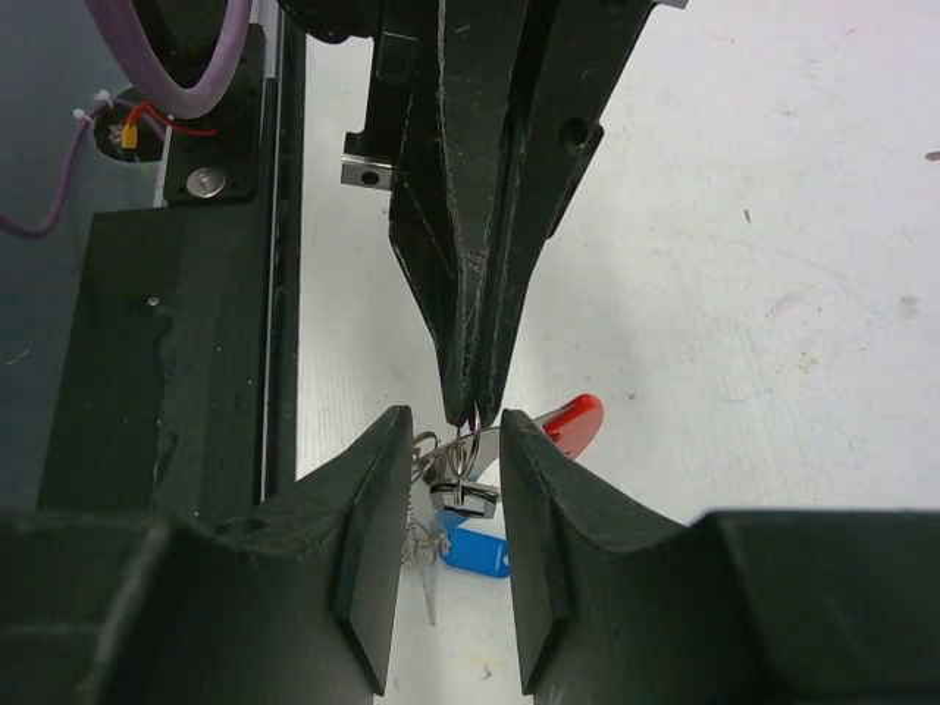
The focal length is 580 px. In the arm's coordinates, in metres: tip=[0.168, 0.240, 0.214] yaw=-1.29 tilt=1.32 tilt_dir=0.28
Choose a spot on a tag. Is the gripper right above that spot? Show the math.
Tag: at (475, 551)
Going straight down, the gripper lands at: (456, 539)
Error right in the picture: about 0.010 m
Error up in the picture: about -0.007 m
Picture right, in the arm's axes = (cos(yaw), sin(yaw)) = (cos(-1.29), sin(-1.29)) = (0.277, -0.961)
Picture up, in the arm's axes = (-sin(yaw), cos(yaw)) = (0.961, 0.277)
Move = error right * picture right + error up * picture up = 0.010 * (0.277, -0.961) + (-0.007) * (0.961, 0.277) = (-0.004, -0.012) m
New position = tip + move = (0.168, 0.240) + (-0.004, -0.012) = (0.164, 0.228) m
Length of the move = sqrt((-0.004)^2 + (-0.012)^2) = 0.013 m
Lined up (within 0.02 m)? 0.013 < 0.02, so yes
